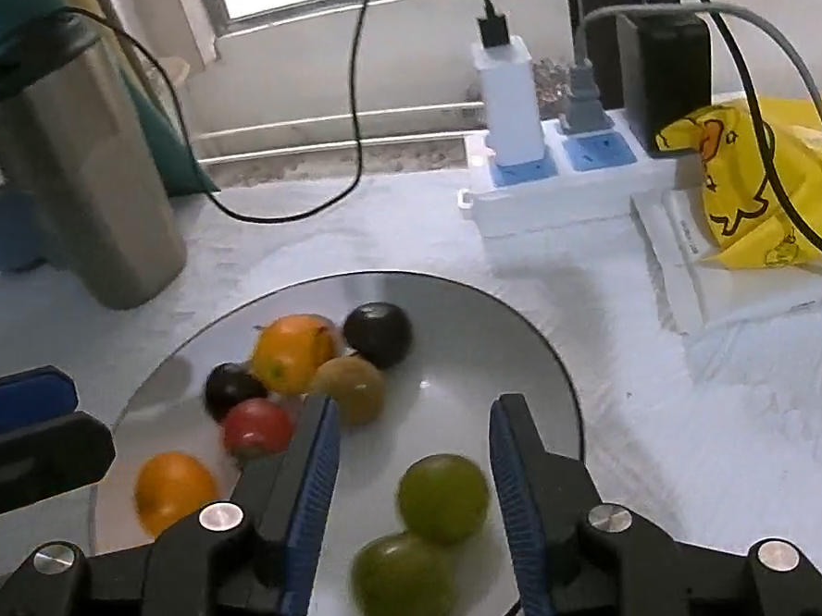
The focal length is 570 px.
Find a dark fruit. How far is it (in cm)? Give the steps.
Position in the image: (378, 332)
Edge pixels: (349, 314), (410, 350)
Size in the image = √((410 - 349)² + (350 - 314)²) = 71 px
Actual size ≈ 2.8 cm
Distance from the camera = focal length · actual size / size in the image = 570 · 2.8 / 71 = 22.5 cm
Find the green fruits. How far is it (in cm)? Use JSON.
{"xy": [442, 498], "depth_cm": 15.5}
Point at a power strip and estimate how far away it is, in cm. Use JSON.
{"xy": [552, 175], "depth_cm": 27.6}
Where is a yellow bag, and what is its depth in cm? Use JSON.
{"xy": [820, 175], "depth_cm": 17.2}
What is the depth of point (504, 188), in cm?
27.9
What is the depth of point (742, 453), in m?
0.17
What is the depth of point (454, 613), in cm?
13.8
